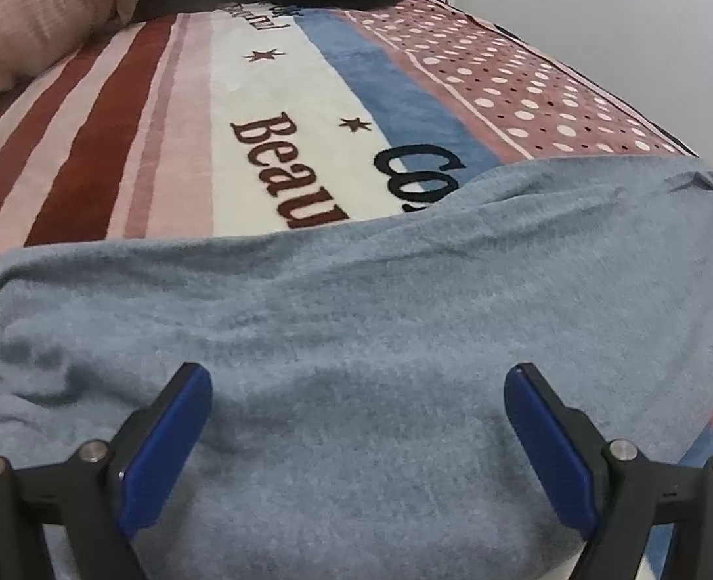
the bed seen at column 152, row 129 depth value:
31.0 cm
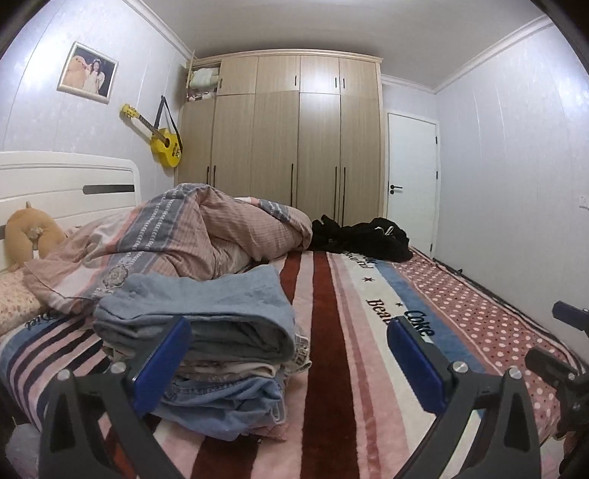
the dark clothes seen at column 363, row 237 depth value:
118.6 cm
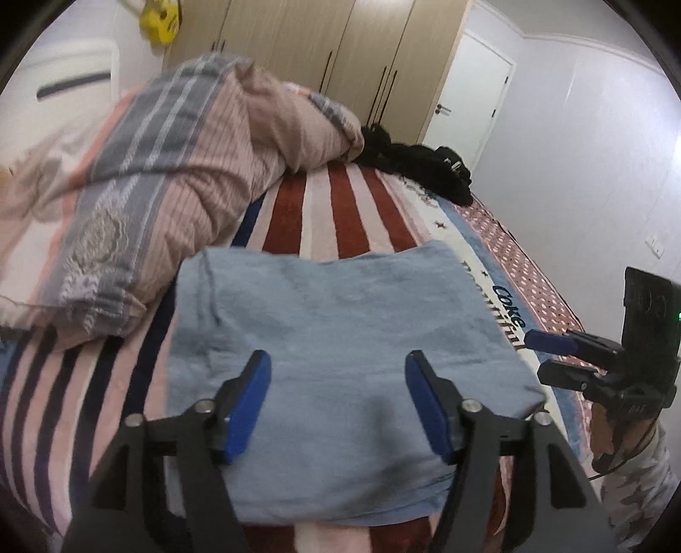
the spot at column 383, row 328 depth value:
18.0 cm
